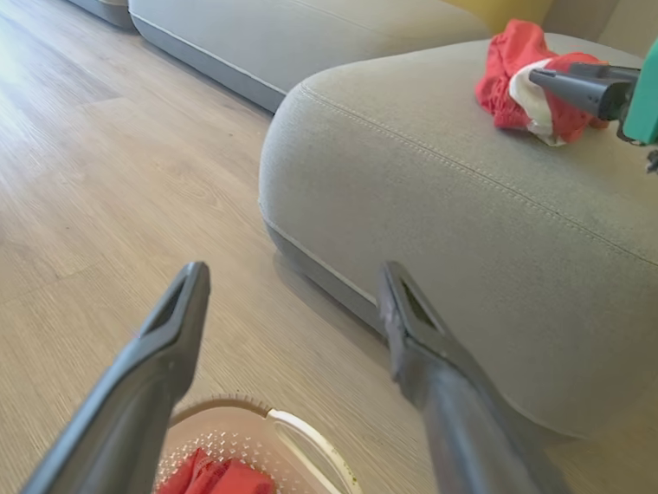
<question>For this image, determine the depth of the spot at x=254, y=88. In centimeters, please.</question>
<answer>116.8 cm</answer>
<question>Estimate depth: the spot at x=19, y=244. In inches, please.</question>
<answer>27.3 in</answer>
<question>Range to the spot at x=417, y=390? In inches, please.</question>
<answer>3.5 in</answer>
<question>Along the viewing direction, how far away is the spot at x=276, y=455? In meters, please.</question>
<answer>0.423 m</answer>
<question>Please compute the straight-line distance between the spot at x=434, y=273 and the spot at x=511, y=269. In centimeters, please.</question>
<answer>8.9 cm</answer>
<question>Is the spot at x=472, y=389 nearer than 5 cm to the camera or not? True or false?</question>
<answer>False</answer>
